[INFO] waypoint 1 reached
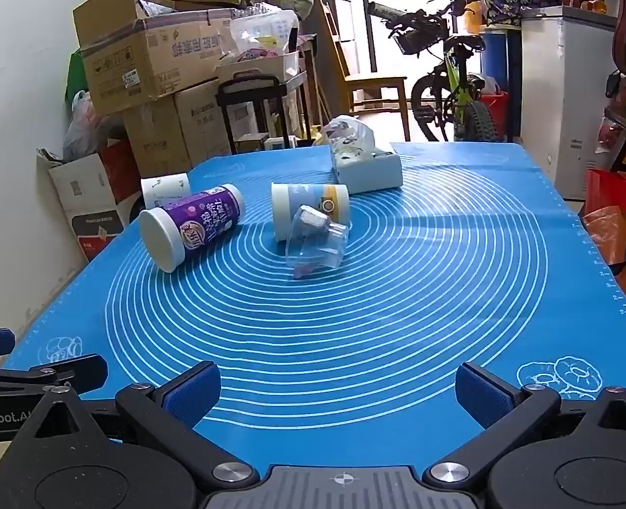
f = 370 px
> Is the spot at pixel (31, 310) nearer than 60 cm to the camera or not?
No
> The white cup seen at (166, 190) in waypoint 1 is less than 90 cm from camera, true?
Yes
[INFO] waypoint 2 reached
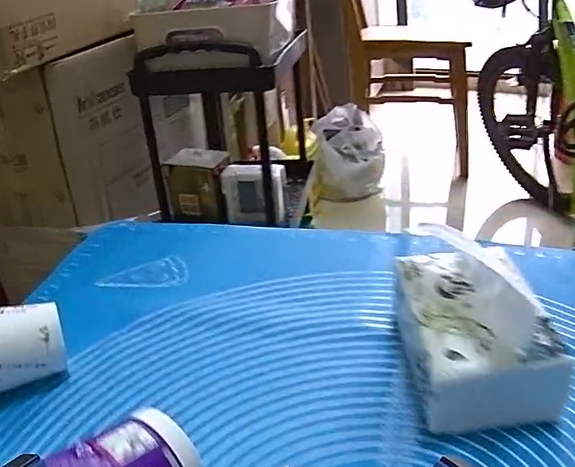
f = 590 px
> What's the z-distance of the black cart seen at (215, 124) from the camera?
114.2 cm
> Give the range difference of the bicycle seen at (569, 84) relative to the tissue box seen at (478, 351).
79.0 cm
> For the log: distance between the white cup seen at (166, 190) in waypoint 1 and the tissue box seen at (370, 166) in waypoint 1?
32.3 cm
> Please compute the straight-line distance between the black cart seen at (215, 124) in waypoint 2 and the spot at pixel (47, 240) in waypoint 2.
42.4 cm
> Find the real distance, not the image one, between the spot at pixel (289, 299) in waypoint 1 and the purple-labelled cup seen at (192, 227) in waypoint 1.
15.1 cm
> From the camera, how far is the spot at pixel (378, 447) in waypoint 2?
32.9 cm
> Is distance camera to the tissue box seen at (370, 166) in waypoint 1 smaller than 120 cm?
Yes
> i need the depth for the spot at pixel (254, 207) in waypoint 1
53.3 cm
